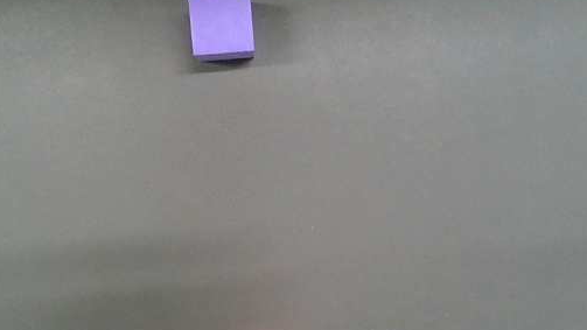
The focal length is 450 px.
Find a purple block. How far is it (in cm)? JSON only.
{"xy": [221, 13], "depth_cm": 44.5}
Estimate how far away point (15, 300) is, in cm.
56.2
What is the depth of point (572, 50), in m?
0.51
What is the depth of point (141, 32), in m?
0.51
